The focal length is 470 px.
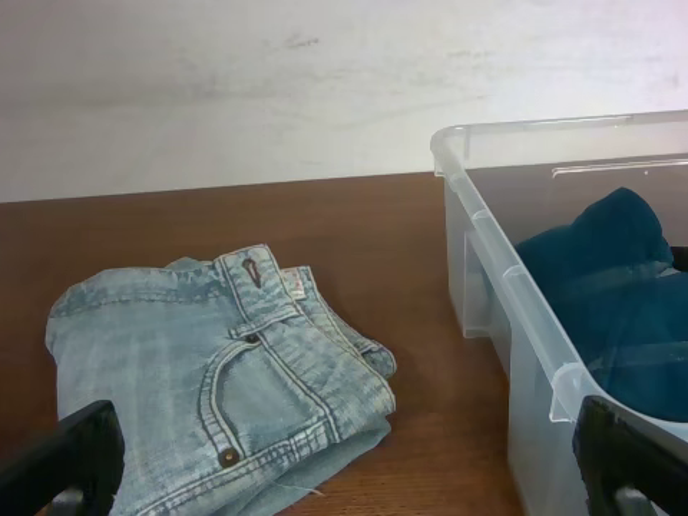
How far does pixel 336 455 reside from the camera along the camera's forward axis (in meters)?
0.26

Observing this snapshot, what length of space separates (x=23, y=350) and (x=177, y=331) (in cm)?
15.6

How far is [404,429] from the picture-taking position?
290 millimetres

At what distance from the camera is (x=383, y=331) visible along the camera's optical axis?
36.7 centimetres

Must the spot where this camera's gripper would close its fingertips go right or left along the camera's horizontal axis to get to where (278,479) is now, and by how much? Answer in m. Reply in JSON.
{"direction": "left", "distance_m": 0.034}

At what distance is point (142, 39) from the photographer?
0.53 meters

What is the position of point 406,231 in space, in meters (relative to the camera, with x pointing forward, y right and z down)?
(0.493, 0.066, -0.028)

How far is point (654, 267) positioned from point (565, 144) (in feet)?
0.37

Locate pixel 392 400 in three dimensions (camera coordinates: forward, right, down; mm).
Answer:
(255, 26, 78)

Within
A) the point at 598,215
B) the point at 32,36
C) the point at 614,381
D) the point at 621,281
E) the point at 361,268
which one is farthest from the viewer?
the point at 32,36

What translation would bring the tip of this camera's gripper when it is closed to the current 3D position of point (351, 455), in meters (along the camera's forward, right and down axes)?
(0.172, 0.004, 0.080)

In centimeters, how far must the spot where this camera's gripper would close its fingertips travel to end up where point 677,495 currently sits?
5.6

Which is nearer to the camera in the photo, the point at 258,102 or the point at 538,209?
the point at 538,209

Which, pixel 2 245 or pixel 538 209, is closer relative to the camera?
pixel 538 209

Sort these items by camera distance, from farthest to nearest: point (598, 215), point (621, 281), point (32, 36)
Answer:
point (32, 36)
point (598, 215)
point (621, 281)

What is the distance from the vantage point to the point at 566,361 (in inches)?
5.86

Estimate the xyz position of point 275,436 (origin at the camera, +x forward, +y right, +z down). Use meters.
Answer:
(0.234, -0.034, 0.090)

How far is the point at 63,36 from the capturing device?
529 millimetres

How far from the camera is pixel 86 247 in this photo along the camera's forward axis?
1.689 ft

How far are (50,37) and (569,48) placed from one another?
1.968 feet

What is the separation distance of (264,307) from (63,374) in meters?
0.13

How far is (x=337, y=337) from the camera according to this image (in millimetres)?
315

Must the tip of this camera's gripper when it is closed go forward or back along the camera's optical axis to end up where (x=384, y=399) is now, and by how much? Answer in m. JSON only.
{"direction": "forward", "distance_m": 0.157}

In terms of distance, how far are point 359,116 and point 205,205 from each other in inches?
8.68

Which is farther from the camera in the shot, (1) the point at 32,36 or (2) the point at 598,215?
(1) the point at 32,36

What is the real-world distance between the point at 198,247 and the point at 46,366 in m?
0.18

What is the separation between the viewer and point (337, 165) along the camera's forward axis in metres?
0.61
